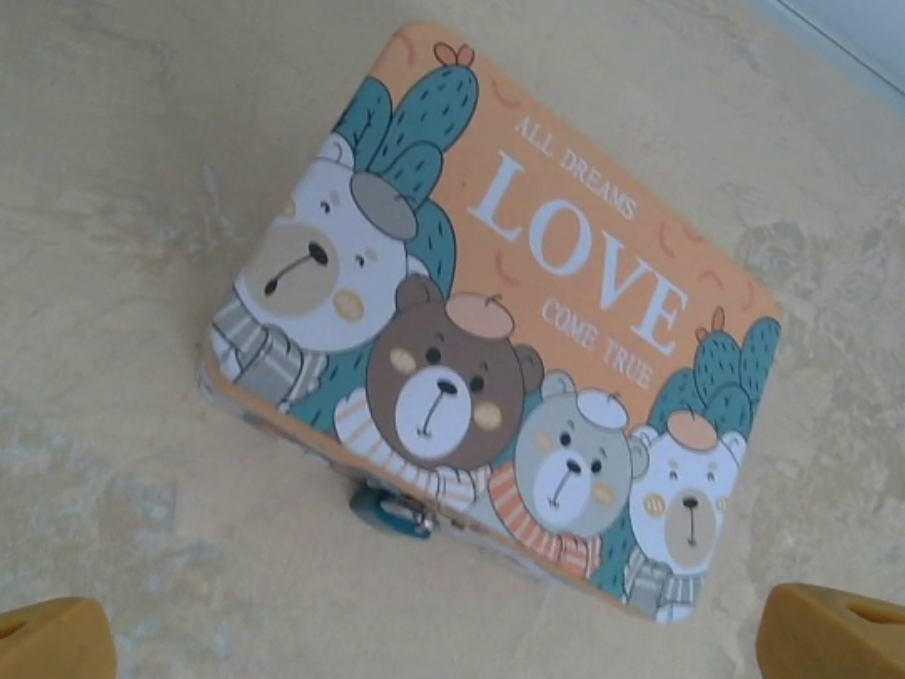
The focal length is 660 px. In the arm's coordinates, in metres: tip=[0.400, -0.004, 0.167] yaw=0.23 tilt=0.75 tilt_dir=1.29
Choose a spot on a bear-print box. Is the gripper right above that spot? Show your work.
Bear-print box: at (471, 314)
Where the gripper would land: (259, 552)
Offset right in the image ≈ 0.046 m
Offset up in the image ≈ 0.072 m
Image right, in the arm's axes = (cos(yaw), sin(yaw)) = (cos(0.23), sin(0.23)) = (0.974, 0.228)
Image up, in the arm's axes = (-sin(yaw), cos(yaw)) = (-0.228, 0.974)
Move = offset right × image right + offset up × image up = 0.046 × (0.974, 0.228) + 0.072 × (-0.228, 0.974) = (0.028, 0.081) m
New position = tip + move = (0.400, -0.004) + (0.028, 0.081) = (0.428, 0.077) m
Distance to move = √(0.028² + 0.081²) = 0.086 m
Lined up (within 0.02 m)? 0.086 ≥ 0.02, so no
